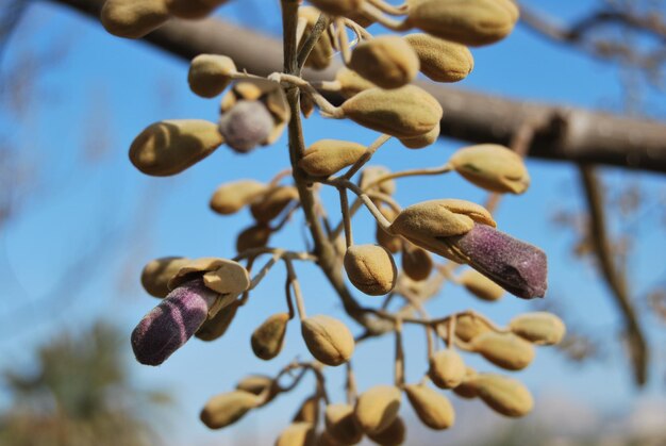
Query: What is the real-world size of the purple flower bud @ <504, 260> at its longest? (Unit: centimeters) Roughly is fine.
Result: 2
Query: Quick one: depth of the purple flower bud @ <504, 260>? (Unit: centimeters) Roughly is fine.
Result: 20
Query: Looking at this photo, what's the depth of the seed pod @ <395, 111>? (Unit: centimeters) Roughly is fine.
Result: 21
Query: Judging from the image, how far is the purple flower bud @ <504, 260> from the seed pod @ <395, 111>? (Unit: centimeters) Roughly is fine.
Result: 3
